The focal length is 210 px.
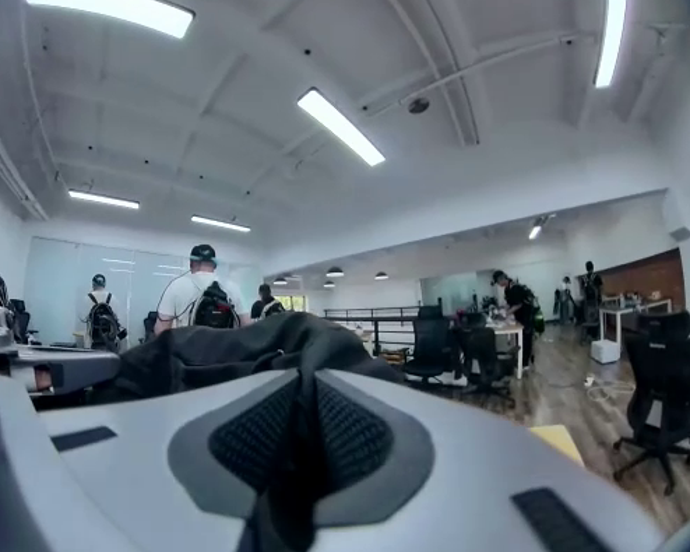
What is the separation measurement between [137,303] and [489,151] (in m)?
6.622

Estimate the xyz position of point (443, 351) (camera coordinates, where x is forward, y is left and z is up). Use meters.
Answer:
(2.520, -1.249, -0.943)

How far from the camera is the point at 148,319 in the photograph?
9.766 feet

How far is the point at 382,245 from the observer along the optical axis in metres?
3.460

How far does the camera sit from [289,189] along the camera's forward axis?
4107mm

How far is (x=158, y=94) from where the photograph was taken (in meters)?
1.393

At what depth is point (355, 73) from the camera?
1734mm

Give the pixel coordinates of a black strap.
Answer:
(273, 506)

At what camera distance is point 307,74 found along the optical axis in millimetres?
1704

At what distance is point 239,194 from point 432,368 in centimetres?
470.8

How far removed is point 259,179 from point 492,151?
3964 mm

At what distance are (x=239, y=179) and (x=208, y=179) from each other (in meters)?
0.621

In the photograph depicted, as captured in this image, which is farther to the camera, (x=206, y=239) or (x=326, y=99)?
(x=206, y=239)

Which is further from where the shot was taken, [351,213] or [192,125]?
[351,213]

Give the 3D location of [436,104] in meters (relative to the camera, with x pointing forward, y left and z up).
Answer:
(2.121, -1.224, 2.112)

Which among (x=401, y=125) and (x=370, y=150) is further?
(x=401, y=125)

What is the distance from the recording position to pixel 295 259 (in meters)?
4.673

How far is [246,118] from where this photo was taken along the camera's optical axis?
85.71 inches
